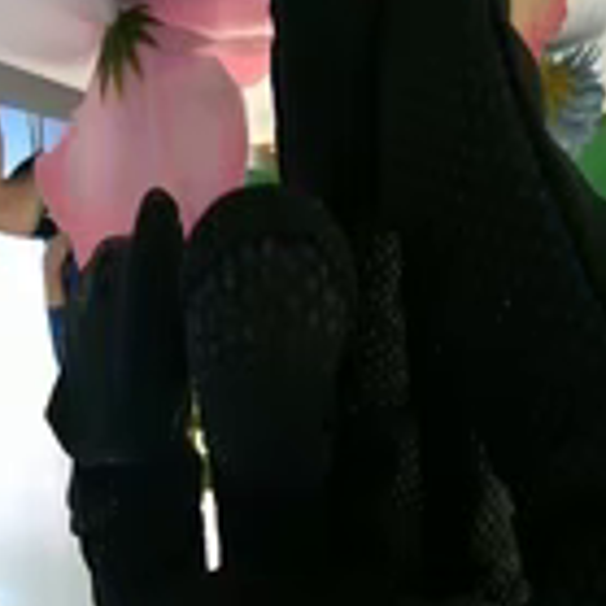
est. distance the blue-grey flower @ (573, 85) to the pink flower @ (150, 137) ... 14.4 centimeters.
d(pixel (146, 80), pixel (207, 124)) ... 1.5 centimeters.
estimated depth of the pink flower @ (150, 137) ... 11.0 centimeters.
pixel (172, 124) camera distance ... 10.9 centimeters.
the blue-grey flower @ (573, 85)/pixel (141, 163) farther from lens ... The blue-grey flower @ (573, 85).
